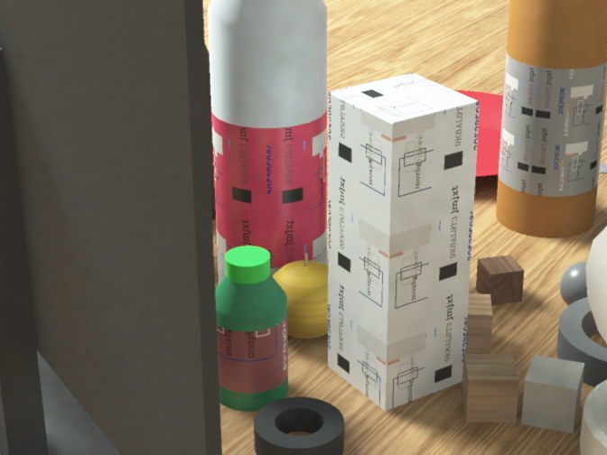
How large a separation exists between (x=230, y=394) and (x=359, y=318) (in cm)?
10.3

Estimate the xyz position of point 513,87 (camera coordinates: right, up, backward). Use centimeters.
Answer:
(17.8, 11.9, -107.2)

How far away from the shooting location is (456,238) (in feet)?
2.758

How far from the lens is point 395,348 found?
846 millimetres

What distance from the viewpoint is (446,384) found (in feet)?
2.914

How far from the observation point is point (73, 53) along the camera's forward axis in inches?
23.35

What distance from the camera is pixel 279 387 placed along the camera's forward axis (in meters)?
0.868

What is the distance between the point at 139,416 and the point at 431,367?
0.295 meters

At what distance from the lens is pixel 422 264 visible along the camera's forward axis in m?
0.832

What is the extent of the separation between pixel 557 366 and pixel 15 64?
0.412 meters

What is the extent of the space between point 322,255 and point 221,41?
7.63 inches

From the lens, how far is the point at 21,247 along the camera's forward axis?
73.5 centimetres

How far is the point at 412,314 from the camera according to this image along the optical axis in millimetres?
843

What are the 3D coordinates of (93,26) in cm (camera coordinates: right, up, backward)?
(-9.4, 9.0, -56.3)

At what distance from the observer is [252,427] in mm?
848

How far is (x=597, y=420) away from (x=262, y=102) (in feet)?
1.066

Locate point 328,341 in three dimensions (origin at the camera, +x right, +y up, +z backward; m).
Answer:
(0.018, -0.082, -0.906)

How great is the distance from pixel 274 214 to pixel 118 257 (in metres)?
0.355
